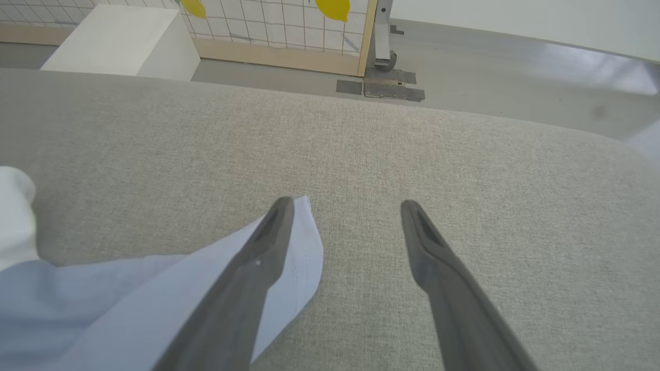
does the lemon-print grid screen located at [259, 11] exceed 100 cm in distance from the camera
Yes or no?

No.

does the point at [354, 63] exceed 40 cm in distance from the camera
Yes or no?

Yes.

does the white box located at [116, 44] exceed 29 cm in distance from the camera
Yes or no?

Yes.

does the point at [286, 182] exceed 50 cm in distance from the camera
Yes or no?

No.

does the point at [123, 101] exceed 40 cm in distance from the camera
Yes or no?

No.

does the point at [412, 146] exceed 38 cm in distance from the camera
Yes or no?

No.

